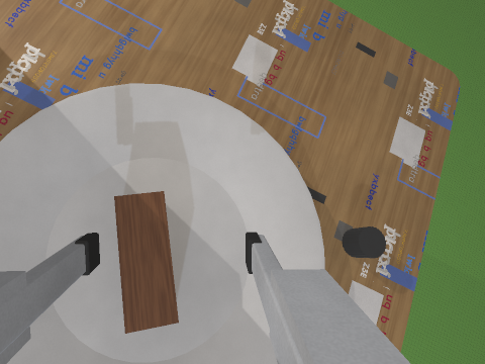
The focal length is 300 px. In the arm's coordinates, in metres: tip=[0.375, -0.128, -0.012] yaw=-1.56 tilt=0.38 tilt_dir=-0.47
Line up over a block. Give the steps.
Block: pixel (144, 262)
Spot straight below the gripper: (168, 248)
Error right in the image ≈ -0.014 m
Error up in the image ≈ -0.008 m
Image right, in the arm's axes = (cos(yaw), sin(yaw)) = (cos(-1.56), sin(-1.56)) = (0.011, -1.000)
Image up, in the arm's axes = (-sin(yaw), cos(yaw)) = (1.000, 0.011)
Move = error right · image right + error up · image up = -0.014 · (0.011, -1.000) + (-0.008) · (1.000, 0.011) = (-0.008, 0.014) m
Target = tip + move = (0.375, -0.128) + (-0.008, 0.014) = (0.367, -0.114) m
Distance to move = √((-0.008)² + 0.014²) = 0.016 m
Already lined up (within 0.02 m)? 0.016 < 0.02, so yes
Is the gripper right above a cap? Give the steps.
Cap: pixel (364, 242)
Spot straight below the gripper: (168, 248)
Error right in the image ≈ 0.144 m
Error up in the image ≈ 0.003 m
Image right, in the arm's axes = (cos(yaw), sin(yaw)) = (cos(-1.56), sin(-1.56)) = (0.011, -1.000)
Image up, in the arm's axes = (-sin(yaw), cos(yaw)) = (1.000, 0.011)
Move = error right · image right + error up · image up = 0.144 · (0.011, -1.000) + 0.003 · (1.000, 0.011) = (0.005, -0.144) m
Target = tip + move = (0.375, -0.128) + (0.005, -0.144) = (0.380, -0.272) m
Distance to move = √(0.005² + (-0.144)²) = 0.144 m
Lined up (within 0.02 m)? 0.144 ≥ 0.02, so no
